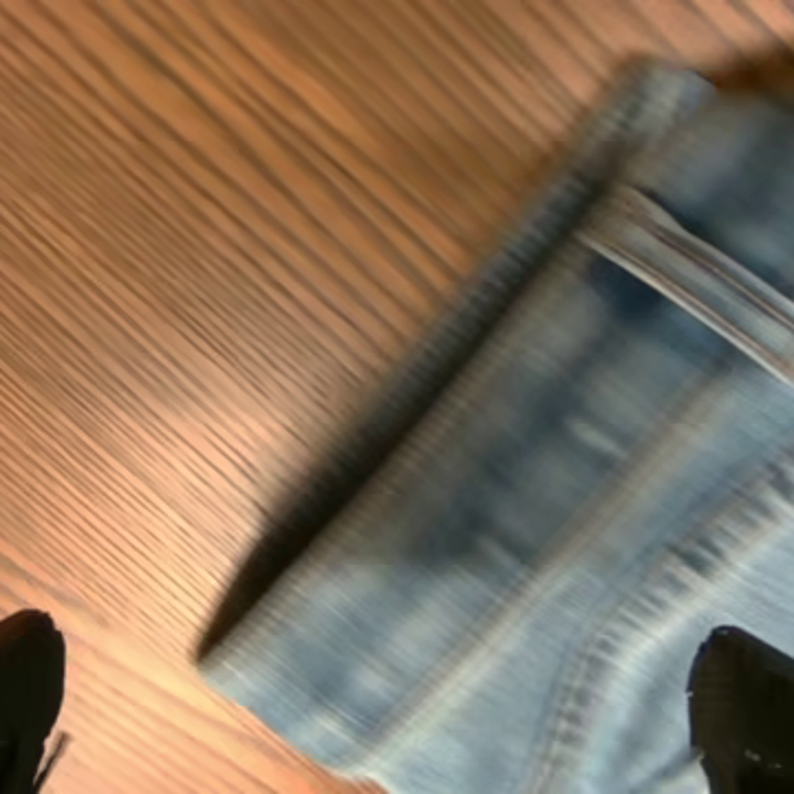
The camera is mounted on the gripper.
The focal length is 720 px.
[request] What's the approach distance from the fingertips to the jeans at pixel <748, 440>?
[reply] Around 46 mm
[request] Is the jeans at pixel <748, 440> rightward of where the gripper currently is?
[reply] Yes
